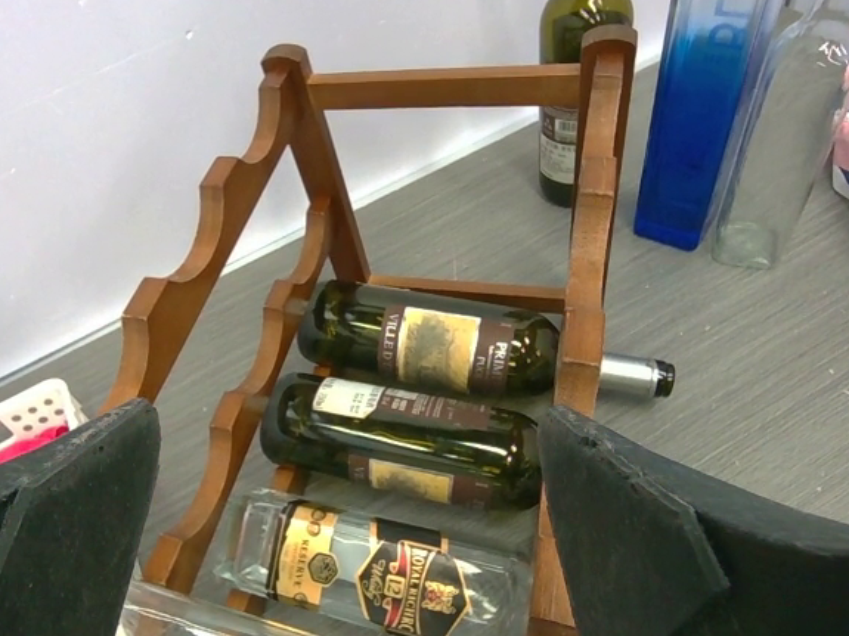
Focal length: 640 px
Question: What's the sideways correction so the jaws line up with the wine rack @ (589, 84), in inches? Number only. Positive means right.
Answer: +5.4

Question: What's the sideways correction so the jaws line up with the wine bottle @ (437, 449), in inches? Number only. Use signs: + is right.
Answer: +2.3

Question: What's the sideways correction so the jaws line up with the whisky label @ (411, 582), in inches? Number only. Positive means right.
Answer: +1.4

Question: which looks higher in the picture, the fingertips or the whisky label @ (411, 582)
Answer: the fingertips

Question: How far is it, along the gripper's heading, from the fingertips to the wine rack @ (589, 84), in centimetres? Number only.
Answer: 26.5

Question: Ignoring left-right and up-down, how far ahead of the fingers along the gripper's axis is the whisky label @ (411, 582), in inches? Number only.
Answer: 2.0

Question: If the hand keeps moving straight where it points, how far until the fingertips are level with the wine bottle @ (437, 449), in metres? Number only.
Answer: 0.139

